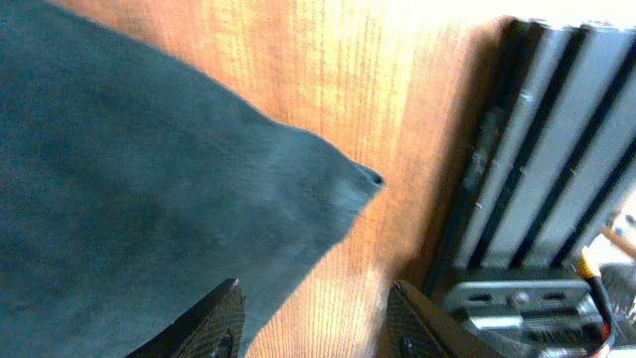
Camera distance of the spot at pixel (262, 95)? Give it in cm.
I'd say 11.9 cm.

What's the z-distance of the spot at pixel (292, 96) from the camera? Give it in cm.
Maybe 12.0 cm.

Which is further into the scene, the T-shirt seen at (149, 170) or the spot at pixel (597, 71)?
The T-shirt seen at (149, 170) is further.

